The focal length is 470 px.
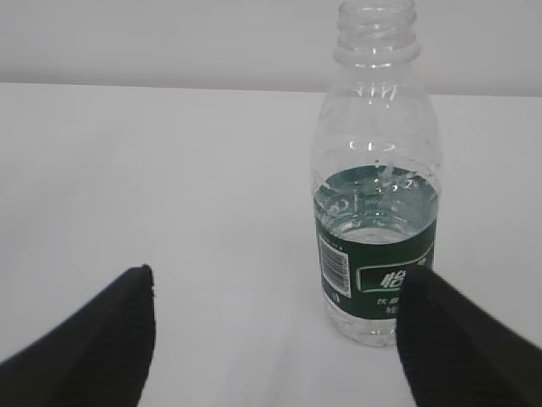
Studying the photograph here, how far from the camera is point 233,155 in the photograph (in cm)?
43.2

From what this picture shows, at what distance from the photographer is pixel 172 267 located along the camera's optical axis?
32.8 centimetres

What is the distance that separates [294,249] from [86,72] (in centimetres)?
43.4

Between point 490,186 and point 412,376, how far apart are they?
28.8 cm

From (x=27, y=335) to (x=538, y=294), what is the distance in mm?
304

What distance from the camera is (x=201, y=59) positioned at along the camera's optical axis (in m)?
0.551

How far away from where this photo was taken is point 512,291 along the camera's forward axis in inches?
10.93

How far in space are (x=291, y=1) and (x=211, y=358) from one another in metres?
0.360

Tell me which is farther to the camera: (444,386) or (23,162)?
(23,162)

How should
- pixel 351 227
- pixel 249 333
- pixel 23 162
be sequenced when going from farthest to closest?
1. pixel 23 162
2. pixel 249 333
3. pixel 351 227

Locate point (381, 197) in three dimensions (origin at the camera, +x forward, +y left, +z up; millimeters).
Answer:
(206, -48, 3)

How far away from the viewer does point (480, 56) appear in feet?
1.497

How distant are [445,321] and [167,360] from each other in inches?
8.33

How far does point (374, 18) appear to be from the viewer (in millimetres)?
179

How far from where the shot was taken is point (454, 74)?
18.71 inches

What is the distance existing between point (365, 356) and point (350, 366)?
0.034 ft

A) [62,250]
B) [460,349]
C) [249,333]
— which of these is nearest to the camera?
[460,349]

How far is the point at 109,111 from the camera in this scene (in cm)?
53.8

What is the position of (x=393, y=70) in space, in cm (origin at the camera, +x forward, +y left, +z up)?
(18.4, -4.8, 5.2)

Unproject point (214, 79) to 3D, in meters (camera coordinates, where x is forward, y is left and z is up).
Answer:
(0.563, 0.068, 0.149)

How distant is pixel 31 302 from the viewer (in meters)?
0.318

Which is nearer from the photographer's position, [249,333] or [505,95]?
[249,333]

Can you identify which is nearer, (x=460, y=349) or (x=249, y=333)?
(x=460, y=349)
